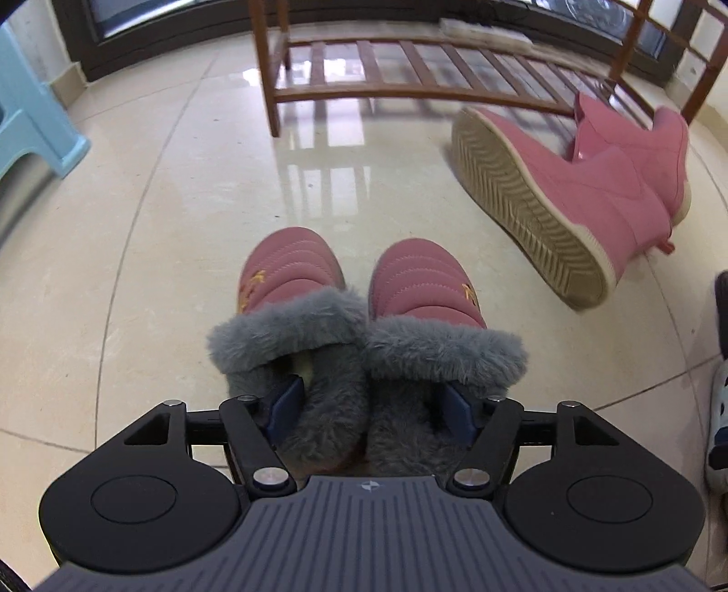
<question>For this image, is the camera closer to the spot at (x=154, y=348) or not, when compared with the spot at (x=88, y=186)? Write 1 for yes and 0 for no.</question>
<answer>1</answer>
<question>Which of the spot at (x=599, y=128) and the spot at (x=266, y=464) is the camera farther from? Answer in a sentence.</question>
<answer>Between the spot at (x=599, y=128) and the spot at (x=266, y=464), the greater distance from the camera belongs to the spot at (x=599, y=128).</answer>
<question>Of the spot at (x=390, y=133) and the spot at (x=282, y=575), which lies nearer to the camera? Answer in a sentence.</question>
<answer>Between the spot at (x=390, y=133) and the spot at (x=282, y=575), the one more in the foreground is the spot at (x=282, y=575).</answer>
